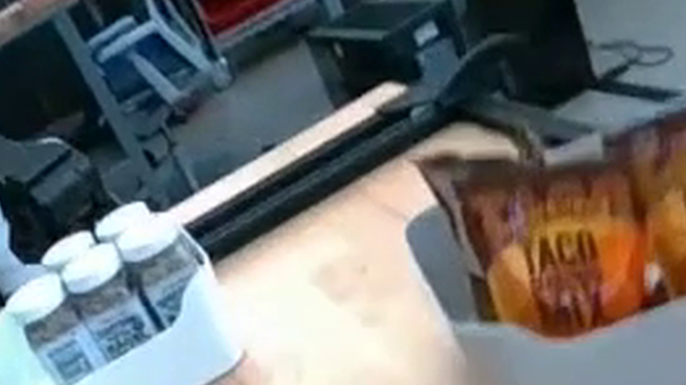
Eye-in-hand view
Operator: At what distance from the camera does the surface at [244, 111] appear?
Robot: The z-distance from the camera to the surface at [244, 111] is 3747 mm.
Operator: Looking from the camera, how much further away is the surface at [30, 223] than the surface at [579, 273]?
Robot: The surface at [30, 223] is farther from the camera than the surface at [579, 273] by 252 mm.
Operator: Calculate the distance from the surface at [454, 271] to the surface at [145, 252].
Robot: A string stretched from the surface at [454, 271] to the surface at [145, 252] would measure 210 mm.
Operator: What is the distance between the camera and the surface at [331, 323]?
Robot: In this image, the depth of the surface at [331, 323] is roughly 606 mm.
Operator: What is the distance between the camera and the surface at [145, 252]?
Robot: The surface at [145, 252] sits 580 mm from the camera.
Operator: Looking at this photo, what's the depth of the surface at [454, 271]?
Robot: The camera is separated from the surface at [454, 271] by 517 mm.
